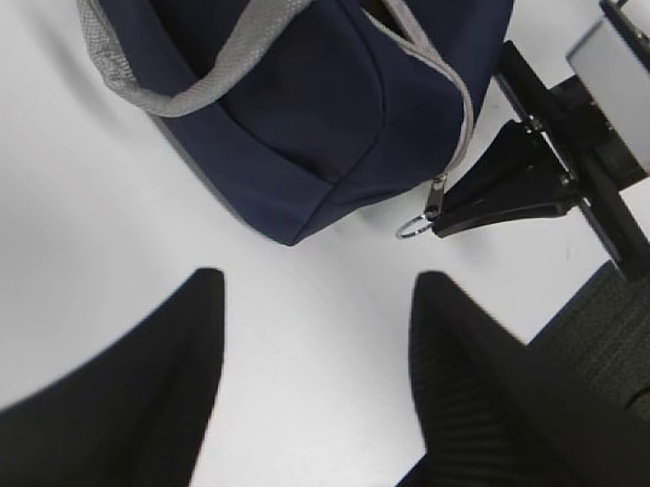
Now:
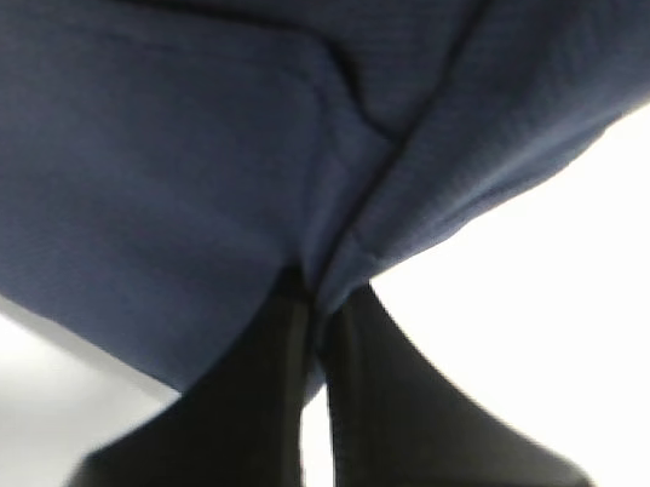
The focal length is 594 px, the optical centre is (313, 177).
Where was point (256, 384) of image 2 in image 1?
on the gripper
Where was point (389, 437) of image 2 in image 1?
on the gripper
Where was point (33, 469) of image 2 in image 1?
[205, 234]
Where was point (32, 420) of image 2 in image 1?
[209, 215]
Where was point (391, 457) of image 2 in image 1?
on the gripper
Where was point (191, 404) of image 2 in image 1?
on the gripper
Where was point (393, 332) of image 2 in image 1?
on the gripper
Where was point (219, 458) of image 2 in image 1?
on the gripper
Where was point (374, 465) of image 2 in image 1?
on the gripper
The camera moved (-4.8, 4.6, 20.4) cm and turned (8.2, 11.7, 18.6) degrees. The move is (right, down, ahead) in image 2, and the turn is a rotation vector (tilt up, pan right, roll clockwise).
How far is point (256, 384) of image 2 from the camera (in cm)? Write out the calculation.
Match in image 1: it moves with the camera, so can't triangulate
Estimated depth ≈ 7.5 cm
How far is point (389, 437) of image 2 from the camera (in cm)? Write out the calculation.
Match in image 1: it moves with the camera, so can't triangulate
Estimated depth ≈ 6.3 cm
